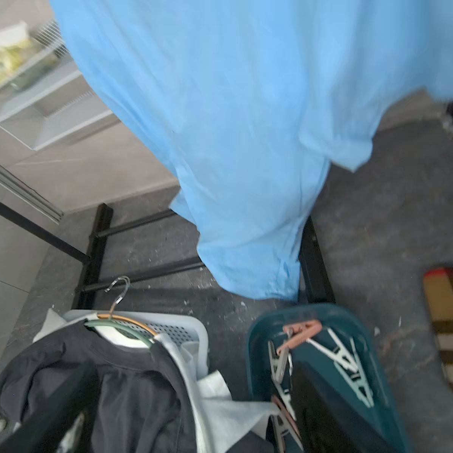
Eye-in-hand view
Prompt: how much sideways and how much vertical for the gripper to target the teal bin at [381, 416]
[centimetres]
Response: Right: 22.9 centimetres, down: 25.2 centimetres

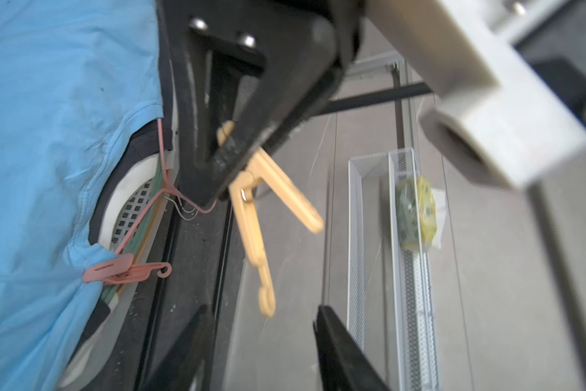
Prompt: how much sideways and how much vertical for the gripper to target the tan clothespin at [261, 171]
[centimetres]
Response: Left: 0.4 centimetres, up: 4.2 centimetres

